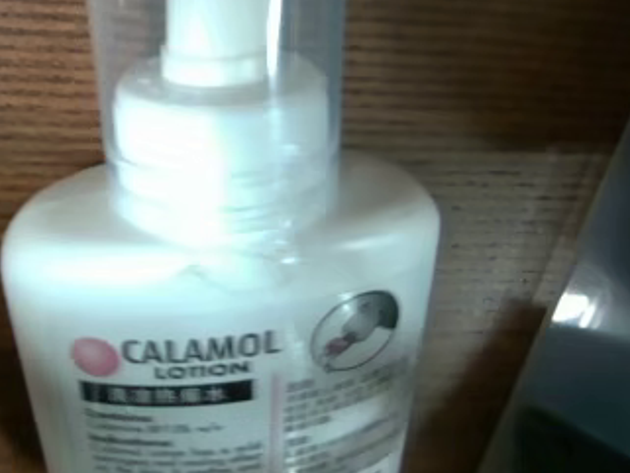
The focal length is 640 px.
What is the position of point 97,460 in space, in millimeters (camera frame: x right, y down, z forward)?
(-31, 32, 88)

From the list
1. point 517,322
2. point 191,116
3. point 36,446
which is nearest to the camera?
point 191,116

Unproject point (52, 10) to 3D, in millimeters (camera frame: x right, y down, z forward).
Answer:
(-37, -32, 85)

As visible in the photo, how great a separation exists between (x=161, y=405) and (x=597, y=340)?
0.355 ft

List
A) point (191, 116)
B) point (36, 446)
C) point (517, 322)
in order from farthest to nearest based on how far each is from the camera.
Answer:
point (517, 322), point (36, 446), point (191, 116)

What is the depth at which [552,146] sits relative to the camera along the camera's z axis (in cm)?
12.4

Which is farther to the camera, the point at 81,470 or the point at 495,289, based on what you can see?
the point at 495,289

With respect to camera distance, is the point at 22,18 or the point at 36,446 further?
the point at 36,446

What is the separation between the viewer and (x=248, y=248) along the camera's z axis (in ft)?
0.264

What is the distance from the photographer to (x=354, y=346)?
0.292 ft

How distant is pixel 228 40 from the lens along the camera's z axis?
79 mm

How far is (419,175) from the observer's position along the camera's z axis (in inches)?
4.66

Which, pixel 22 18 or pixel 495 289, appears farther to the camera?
pixel 495 289

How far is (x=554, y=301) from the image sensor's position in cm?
14.5

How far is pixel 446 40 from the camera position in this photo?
10.6cm

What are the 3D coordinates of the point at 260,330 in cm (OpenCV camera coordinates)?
(-0.7, 1.2, 8.1)

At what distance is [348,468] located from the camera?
0.330 ft

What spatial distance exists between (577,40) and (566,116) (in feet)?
0.045

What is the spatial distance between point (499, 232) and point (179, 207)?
75 mm

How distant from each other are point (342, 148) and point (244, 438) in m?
0.050

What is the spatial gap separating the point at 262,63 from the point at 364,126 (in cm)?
3.2

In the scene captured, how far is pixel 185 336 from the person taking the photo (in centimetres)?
7.8
